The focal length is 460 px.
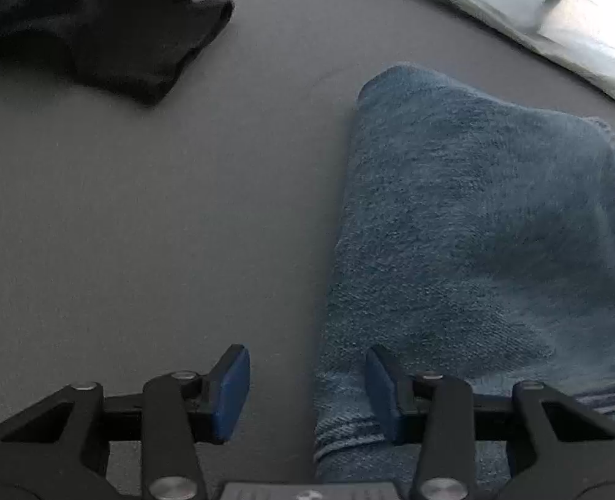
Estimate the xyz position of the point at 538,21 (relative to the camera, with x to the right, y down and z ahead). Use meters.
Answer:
(0.223, -0.221, 0.365)

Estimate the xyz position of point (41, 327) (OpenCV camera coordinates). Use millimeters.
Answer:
(-105, 30, 158)

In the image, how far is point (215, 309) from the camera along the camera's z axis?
0.187m

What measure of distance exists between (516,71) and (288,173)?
25.8cm

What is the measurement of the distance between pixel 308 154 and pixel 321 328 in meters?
0.093

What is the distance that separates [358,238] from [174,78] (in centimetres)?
13.3

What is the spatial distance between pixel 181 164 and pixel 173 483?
0.568ft

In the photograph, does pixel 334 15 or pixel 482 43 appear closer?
pixel 334 15

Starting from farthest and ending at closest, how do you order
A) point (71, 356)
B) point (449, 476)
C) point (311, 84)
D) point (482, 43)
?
point (482, 43) > point (311, 84) > point (71, 356) > point (449, 476)

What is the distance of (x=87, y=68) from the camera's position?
0.689 ft

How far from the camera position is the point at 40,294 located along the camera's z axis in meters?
0.164

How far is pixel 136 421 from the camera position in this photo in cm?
9.0

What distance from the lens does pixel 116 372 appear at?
161 millimetres

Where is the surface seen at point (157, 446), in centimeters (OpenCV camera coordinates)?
(-2.6, 3.4, 7.2)

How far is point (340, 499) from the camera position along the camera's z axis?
0.060m

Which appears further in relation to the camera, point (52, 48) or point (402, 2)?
point (402, 2)

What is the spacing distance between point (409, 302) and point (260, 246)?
7.2cm

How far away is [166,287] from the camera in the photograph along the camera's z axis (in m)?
0.184

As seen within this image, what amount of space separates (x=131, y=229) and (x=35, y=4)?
14.8 centimetres

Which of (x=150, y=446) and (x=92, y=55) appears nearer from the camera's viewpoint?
(x=150, y=446)

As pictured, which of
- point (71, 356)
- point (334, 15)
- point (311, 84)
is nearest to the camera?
point (71, 356)

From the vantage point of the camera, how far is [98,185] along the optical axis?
0.194 meters

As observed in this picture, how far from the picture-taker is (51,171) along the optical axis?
189 mm
